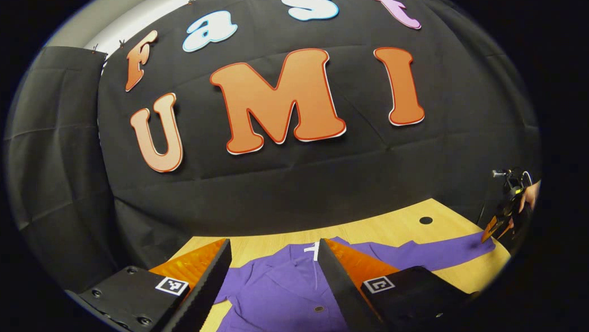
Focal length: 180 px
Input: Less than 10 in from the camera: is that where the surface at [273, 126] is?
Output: No.
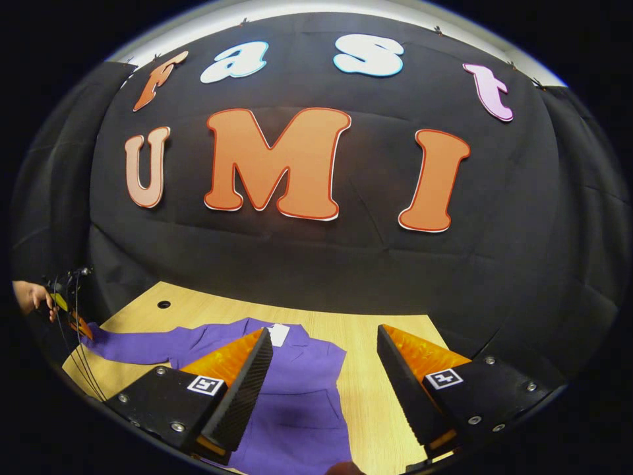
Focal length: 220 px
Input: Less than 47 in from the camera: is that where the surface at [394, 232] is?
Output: Yes.
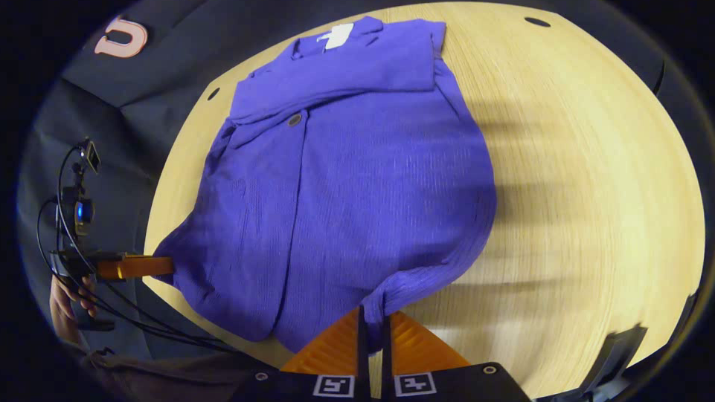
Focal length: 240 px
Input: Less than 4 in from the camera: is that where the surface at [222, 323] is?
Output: No.
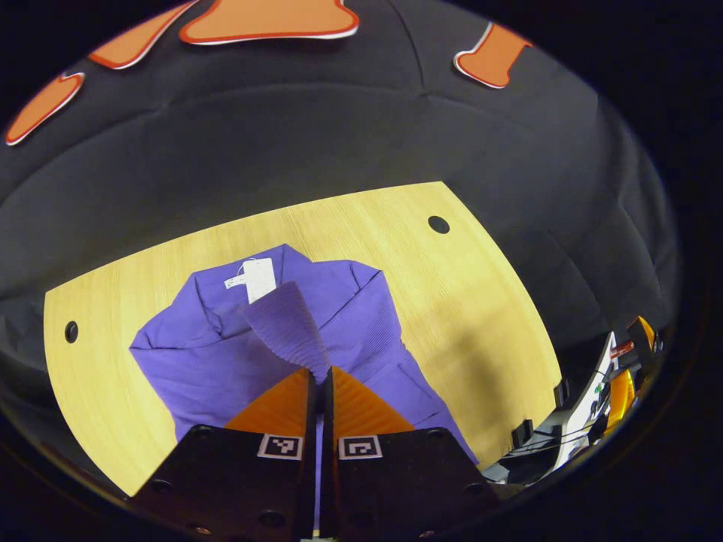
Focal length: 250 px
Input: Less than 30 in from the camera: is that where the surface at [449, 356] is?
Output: Yes.
